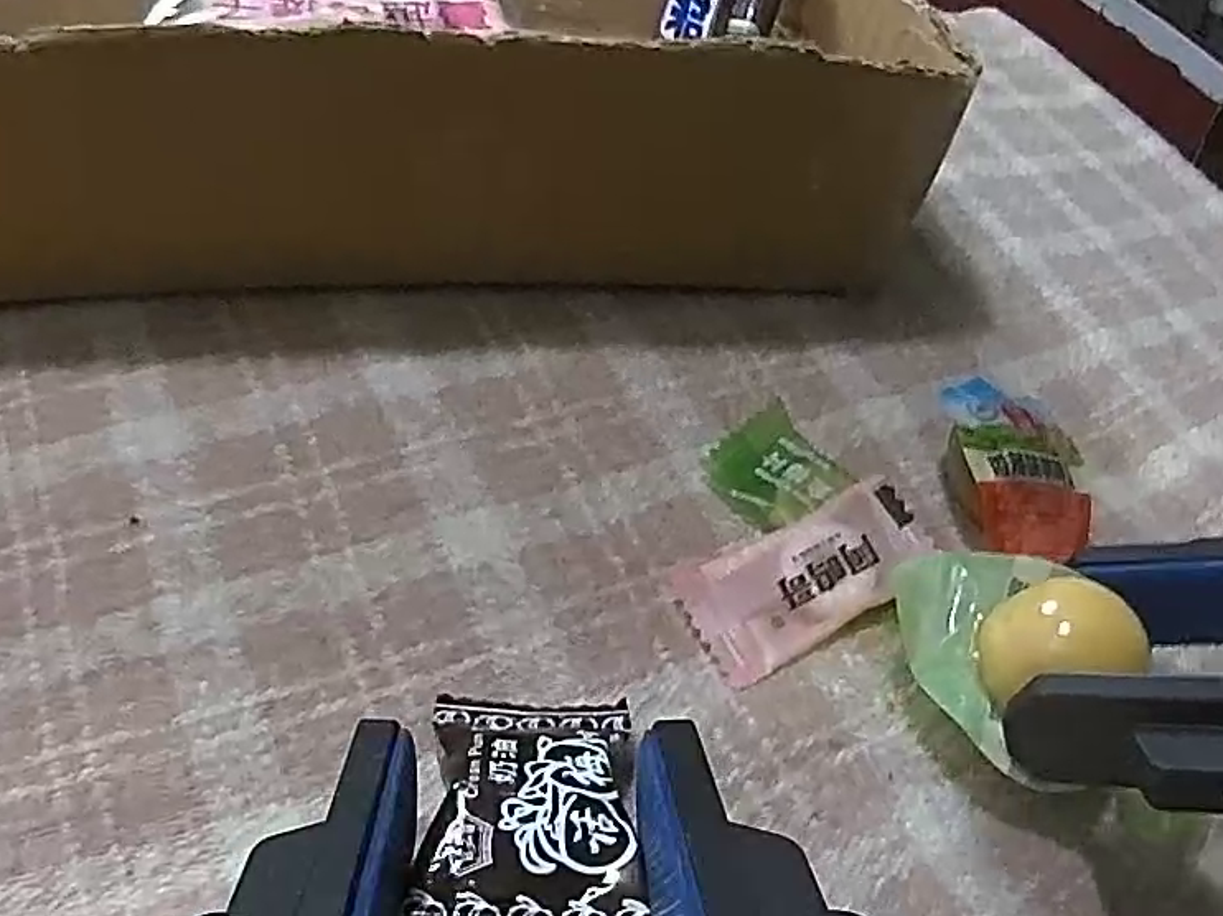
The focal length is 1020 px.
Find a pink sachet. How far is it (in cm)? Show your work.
Position in the image: (795, 590)
Opposite edges: (778, 527), (836, 636)
Size in the image = √((836 - 778)² + (636 - 527)²) = 123 px
True size ≈ 2.2 cm
Distance = focal length × true size / size in the image = 1020 × 2.2 / 123 = 18.2 cm
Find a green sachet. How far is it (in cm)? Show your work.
Position in the image: (770, 467)
Opposite edges: (728, 428), (812, 512)
Size in the image = √((812 - 728)² + (512 - 428)²) = 119 px
True size ≈ 2.3 cm
Distance = focal length × true size / size in the image = 1020 × 2.3 / 119 = 19.7 cm
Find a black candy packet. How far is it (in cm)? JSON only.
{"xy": [534, 845], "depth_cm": 11.7}
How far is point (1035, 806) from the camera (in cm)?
15.0
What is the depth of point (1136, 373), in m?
0.240
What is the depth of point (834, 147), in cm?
19.2
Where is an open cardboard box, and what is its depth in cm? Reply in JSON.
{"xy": [350, 170], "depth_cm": 17.8}
